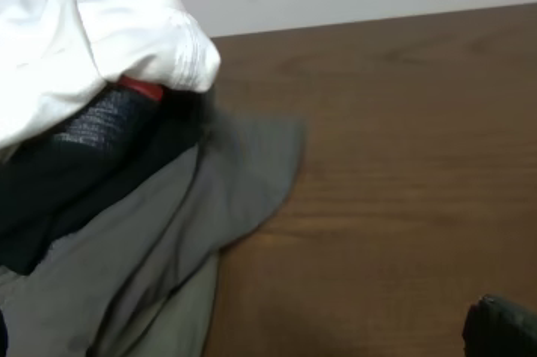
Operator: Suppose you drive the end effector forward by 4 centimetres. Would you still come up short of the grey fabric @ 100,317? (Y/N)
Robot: Y.
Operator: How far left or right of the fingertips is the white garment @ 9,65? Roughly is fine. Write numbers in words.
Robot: Twelve centimetres to the left.
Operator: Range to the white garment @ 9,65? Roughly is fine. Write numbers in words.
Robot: Twenty-five centimetres.
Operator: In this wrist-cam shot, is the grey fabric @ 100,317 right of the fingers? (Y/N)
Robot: N.
